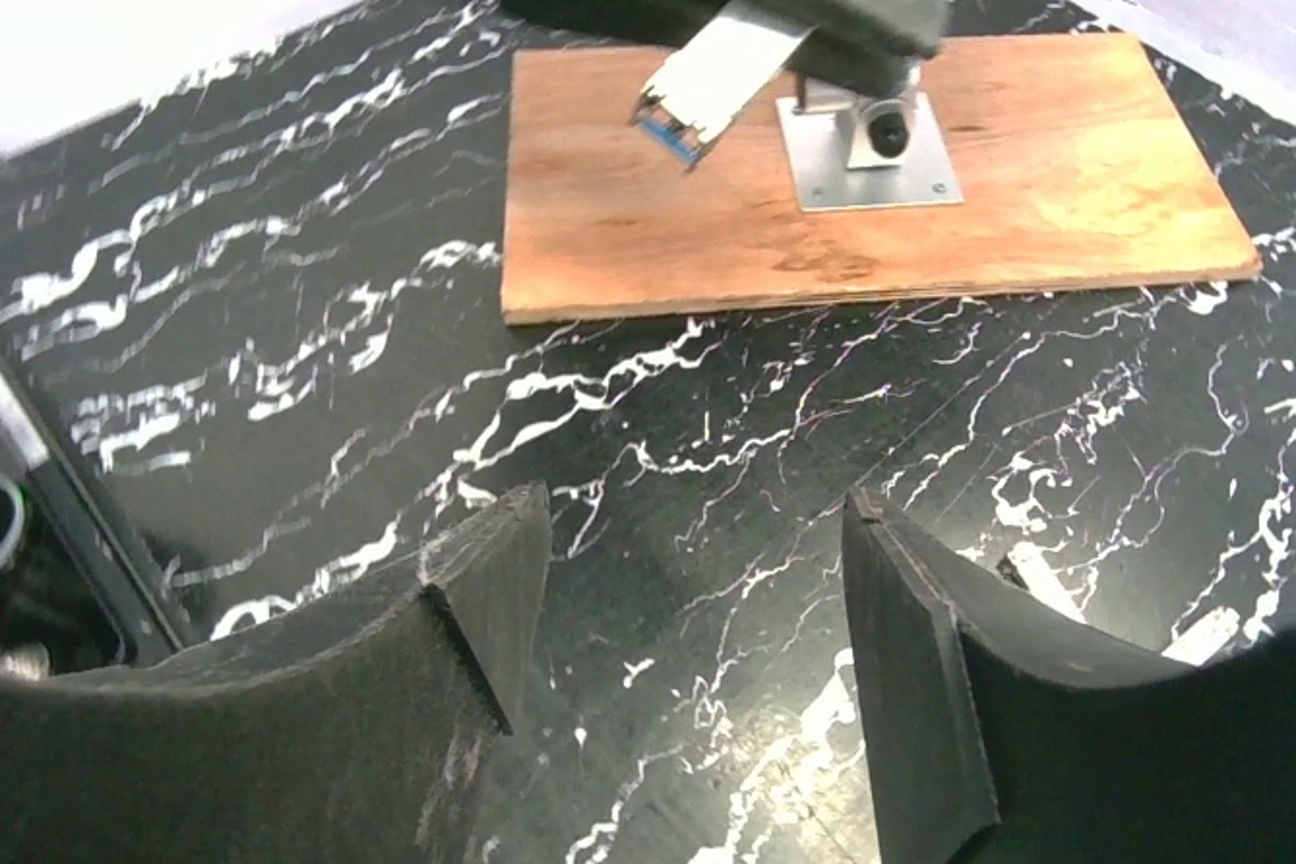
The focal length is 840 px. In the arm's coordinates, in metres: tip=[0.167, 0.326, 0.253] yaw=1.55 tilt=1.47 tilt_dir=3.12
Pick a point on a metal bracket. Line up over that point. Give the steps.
Metal bracket: pixel (866, 148)
Where the gripper would land: (708, 771)
Error right in the picture ~ 0.092 m
Error up in the picture ~ 0.332 m
Picture right, in the arm's axes = (cos(yaw), sin(yaw)) = (cos(1.55), sin(1.55)) = (0.021, 1.000)
Picture up, in the arm's axes = (-sin(yaw), cos(yaw)) = (-1.000, 0.021)
Move = error right * picture right + error up * picture up = 0.092 * (0.021, 1.000) + 0.332 * (-1.000, 0.021) = (-0.330, 0.099) m
Target = tip + move = (0.167, 0.326) + (-0.330, 0.099) = (-0.163, 0.425) m
Distance to move = sqrt((-0.330)**2 + 0.099**2) = 0.345 m
Lined up before the move (within 0.02 m)? 0.345 >= 0.02, so no
